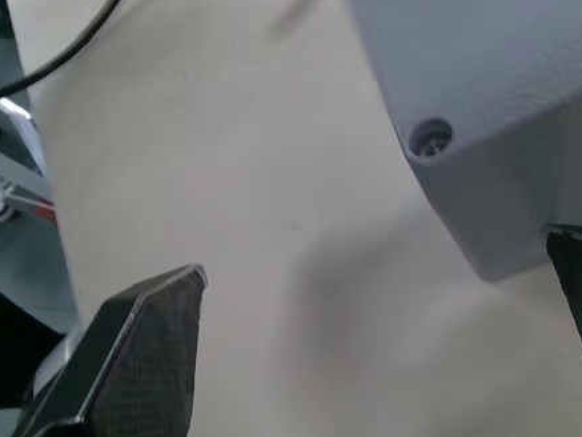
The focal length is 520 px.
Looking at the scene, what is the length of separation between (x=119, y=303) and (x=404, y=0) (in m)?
0.073

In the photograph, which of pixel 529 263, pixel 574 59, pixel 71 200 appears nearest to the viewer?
pixel 574 59

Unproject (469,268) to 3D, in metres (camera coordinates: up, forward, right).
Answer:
(-0.012, 0.120, 0.042)

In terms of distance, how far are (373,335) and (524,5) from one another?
0.076 meters

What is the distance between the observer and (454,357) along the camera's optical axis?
4.33 inches

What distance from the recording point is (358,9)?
0.101 metres

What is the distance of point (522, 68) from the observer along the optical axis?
76mm

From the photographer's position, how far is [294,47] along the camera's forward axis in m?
0.186

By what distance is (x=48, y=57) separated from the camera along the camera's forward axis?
253mm

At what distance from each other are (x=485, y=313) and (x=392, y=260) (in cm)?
2.8

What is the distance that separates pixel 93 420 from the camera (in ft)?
0.203

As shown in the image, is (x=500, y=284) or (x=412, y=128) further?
(x=500, y=284)

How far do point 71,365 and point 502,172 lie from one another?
0.230ft

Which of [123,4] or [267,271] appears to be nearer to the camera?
[267,271]

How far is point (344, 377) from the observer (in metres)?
0.120

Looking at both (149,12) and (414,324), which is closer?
(414,324)

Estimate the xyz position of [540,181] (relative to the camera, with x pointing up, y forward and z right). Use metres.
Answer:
(0.006, 0.087, 0.043)

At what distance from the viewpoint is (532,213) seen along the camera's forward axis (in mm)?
95

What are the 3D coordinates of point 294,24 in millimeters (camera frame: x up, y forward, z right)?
(71, 192, 2)

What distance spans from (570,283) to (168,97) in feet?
0.524

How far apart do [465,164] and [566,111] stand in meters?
0.016

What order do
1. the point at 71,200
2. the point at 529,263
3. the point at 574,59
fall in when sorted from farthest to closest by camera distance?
the point at 71,200 > the point at 529,263 > the point at 574,59

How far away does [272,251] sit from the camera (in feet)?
0.485
